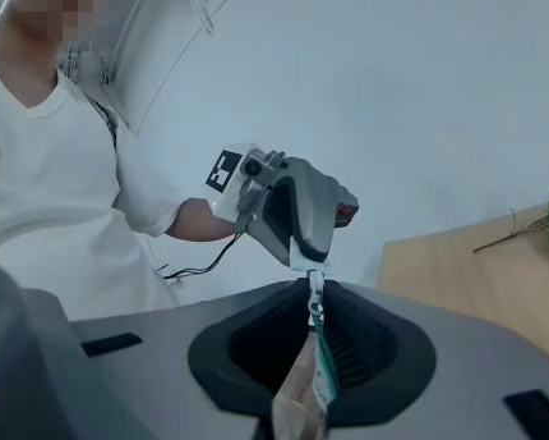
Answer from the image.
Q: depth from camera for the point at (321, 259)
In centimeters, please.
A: It's 12.5 centimeters away.
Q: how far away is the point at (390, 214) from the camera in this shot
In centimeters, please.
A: The depth is 67.5 centimeters.
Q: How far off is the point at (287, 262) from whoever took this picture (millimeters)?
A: I'd estimate 135 millimeters.
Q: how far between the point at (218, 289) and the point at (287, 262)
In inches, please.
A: About 73.8 inches.
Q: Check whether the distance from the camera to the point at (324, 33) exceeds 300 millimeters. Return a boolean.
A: true
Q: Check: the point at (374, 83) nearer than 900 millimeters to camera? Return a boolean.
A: true
